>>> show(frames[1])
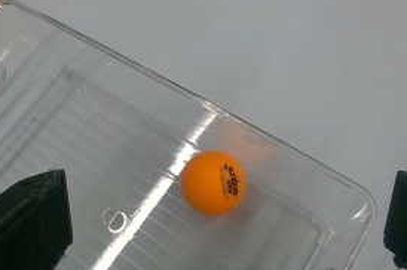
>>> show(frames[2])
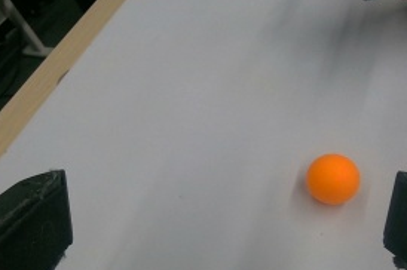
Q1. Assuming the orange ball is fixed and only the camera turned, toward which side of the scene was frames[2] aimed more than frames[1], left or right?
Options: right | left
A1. left

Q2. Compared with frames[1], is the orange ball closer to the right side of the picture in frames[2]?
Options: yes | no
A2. yes

